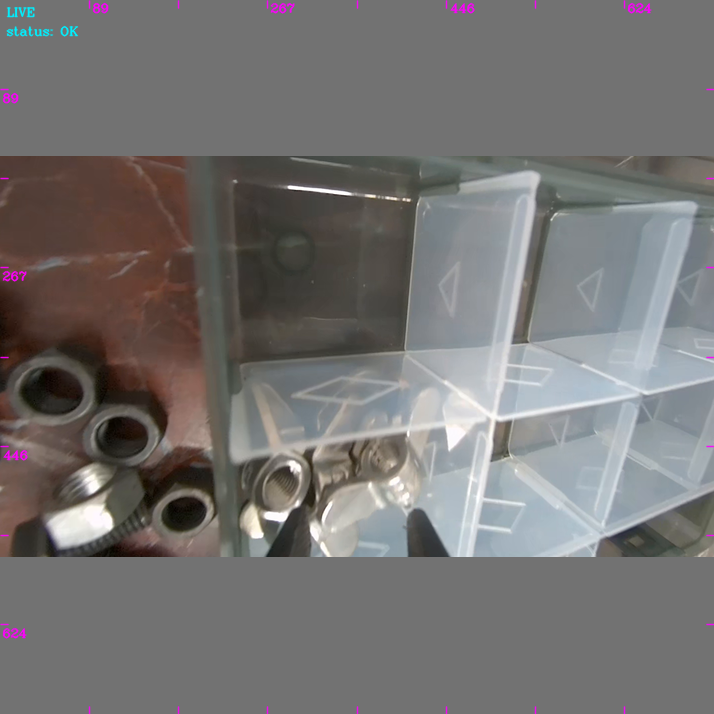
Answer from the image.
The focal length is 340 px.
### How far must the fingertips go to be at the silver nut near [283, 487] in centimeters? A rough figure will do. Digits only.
3

